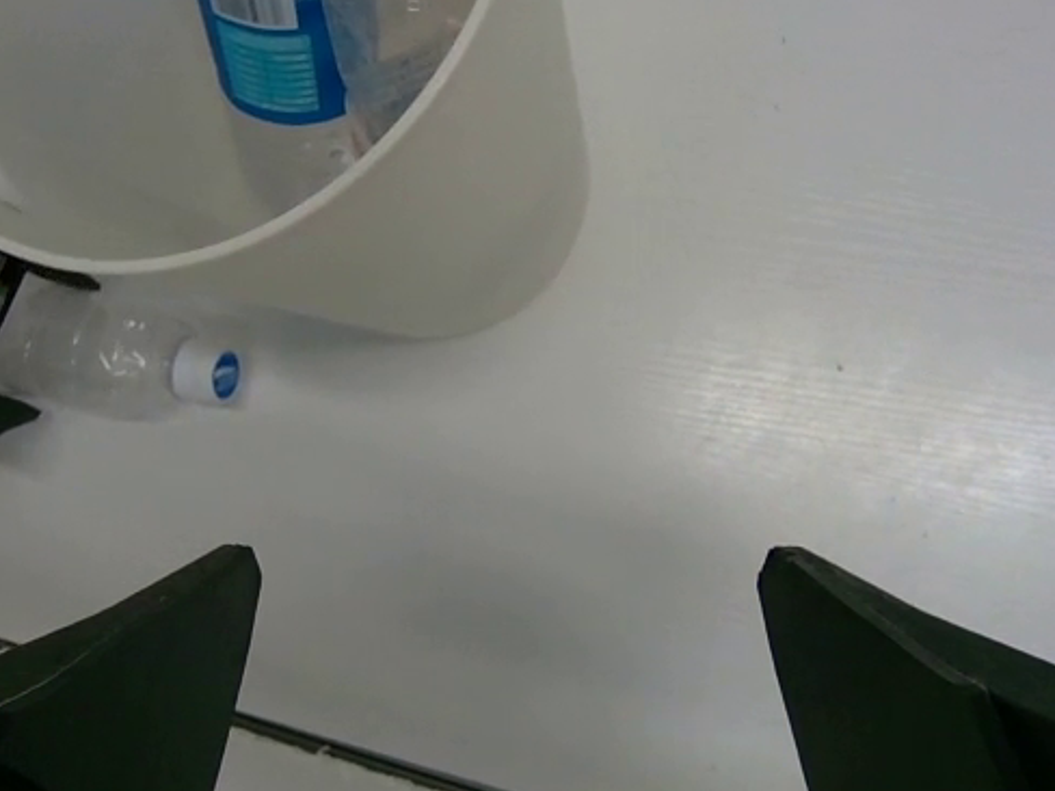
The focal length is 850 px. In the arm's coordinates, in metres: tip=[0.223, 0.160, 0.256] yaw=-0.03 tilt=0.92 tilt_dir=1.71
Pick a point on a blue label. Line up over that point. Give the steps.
Blue label: pixel (262, 14)
Going straight down, the gripper lands at: (633, 505)
Offset right in the image ≈ -0.106 m
Offset up in the image ≈ 0.170 m
Image right, in the arm's axes = (cos(yaw), sin(yaw)) = (cos(-0.03), sin(-0.03)) = (1.000, -0.030)
Image up, in the arm's axes = (-sin(yaw), cos(yaw)) = (0.030, 1.000)
Move = offset right × image right + offset up × image up = -0.106 × (1.000, -0.030) + 0.170 × (0.030, 1.000) = (-0.101, 0.173) m
New position = tip + move = (0.223, 0.160) + (-0.101, 0.173) = (0.122, 0.333) m
Distance to move = √((-0.101)² + 0.173²) = 0.200 m
Lined up to begin with (within 0.02 m)? 0.200 ≥ 0.02, so no
